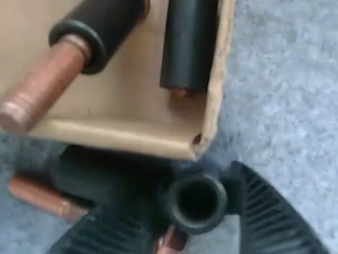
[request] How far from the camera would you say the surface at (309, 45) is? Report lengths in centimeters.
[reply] Approx. 12.0 centimeters
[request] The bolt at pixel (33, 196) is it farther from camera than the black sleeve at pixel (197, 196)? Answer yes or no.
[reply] Yes
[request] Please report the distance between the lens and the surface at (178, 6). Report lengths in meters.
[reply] Approx. 0.115 meters
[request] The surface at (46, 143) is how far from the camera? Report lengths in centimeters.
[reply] Approx. 14.4 centimeters
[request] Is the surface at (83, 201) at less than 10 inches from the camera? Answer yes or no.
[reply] Yes
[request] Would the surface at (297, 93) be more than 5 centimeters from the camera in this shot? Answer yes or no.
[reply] Yes
